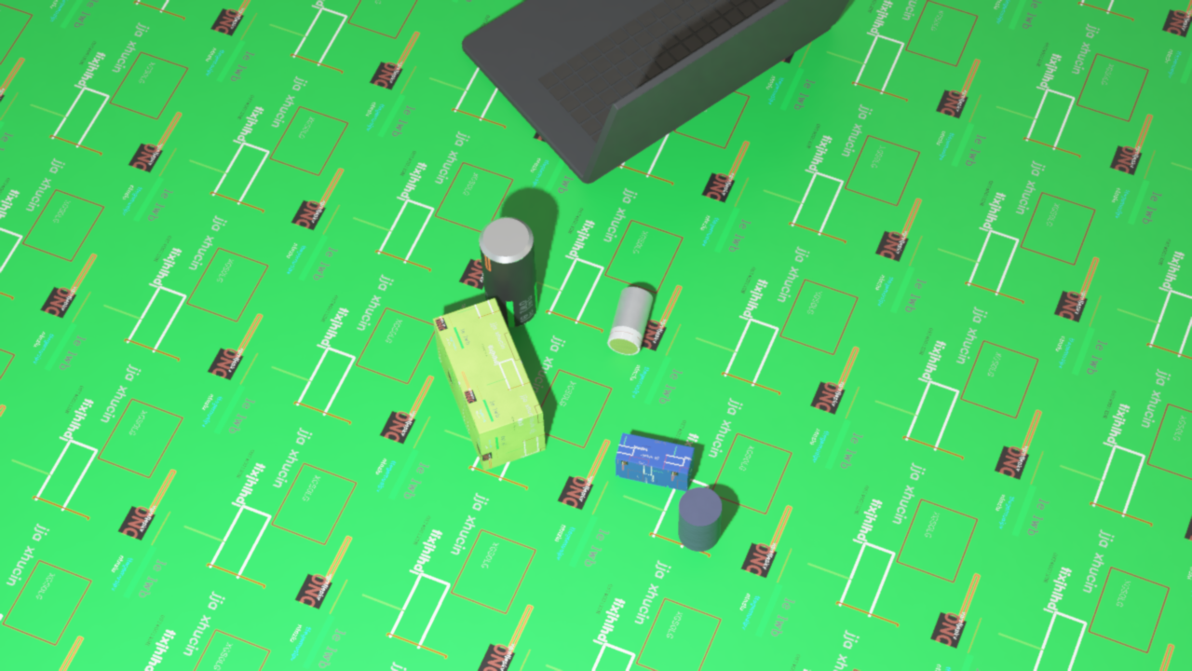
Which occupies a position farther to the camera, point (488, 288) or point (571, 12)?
point (571, 12)

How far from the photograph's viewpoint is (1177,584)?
8.050ft

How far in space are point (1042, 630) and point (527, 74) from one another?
0.815 meters

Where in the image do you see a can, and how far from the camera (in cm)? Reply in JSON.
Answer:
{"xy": [509, 269], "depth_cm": 250.7}

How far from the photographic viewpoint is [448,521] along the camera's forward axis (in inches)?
98.49

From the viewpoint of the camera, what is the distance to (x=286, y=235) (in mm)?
2670

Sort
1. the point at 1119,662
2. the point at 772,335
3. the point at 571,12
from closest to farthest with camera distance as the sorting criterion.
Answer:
1. the point at 1119,662
2. the point at 772,335
3. the point at 571,12

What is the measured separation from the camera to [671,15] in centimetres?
278.6

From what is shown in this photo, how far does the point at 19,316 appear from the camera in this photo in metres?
2.627

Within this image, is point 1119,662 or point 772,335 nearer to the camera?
point 1119,662

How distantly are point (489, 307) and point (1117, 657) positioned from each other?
0.693 metres

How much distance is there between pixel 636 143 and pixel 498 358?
311mm

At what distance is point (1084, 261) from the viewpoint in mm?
2636

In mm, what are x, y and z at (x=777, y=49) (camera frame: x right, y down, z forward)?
(192, -302, 2708)

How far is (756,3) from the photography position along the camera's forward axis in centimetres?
279.2

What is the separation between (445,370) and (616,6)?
485mm

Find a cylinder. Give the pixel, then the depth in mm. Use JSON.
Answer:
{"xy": [699, 519], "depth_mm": 2434}

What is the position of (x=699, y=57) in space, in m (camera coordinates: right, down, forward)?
(0.102, -0.273, 2.517)

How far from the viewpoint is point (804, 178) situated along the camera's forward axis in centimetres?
269.3
